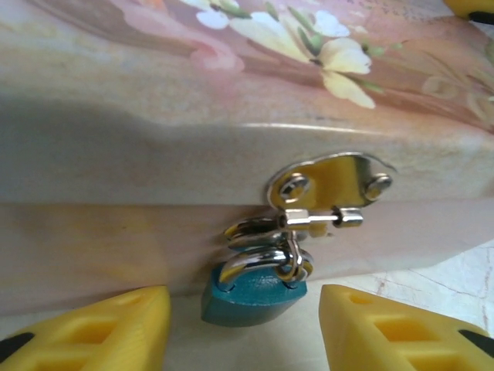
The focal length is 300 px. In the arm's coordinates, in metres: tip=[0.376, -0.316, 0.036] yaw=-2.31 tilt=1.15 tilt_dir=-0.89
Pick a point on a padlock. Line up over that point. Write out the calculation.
Padlock: at (255, 297)
Spot straight below the gripper: (245, 301)
Gap right in the image ≈ -0.001 m
Gap up in the image ≈ -0.002 m
Image right, in the arm's axes = (cos(yaw), sin(yaw)) = (cos(-2.31), sin(-2.31)) = (-0.674, -0.739)
Image up, in the arm's axes = (-sin(yaw), cos(yaw)) = (0.739, -0.674)
Move = gap right × image right + gap up × image up = -0.001 × (-0.674, -0.739) + (-0.002) × (0.739, -0.674) = (-0.001, 0.002) m
Goal = tip + move = (0.376, -0.316) + (-0.001, 0.002) = (0.375, -0.314) m
Length of the move = √((-0.001)² + 0.002²) = 0.002 m
Lined up already (within 0.02 m)? 0.002 < 0.02, so yes
